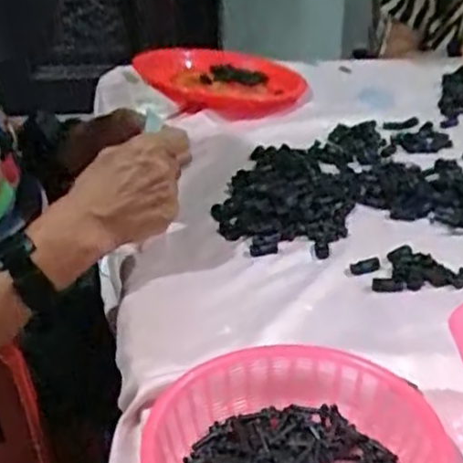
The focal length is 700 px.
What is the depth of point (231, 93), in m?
1.058
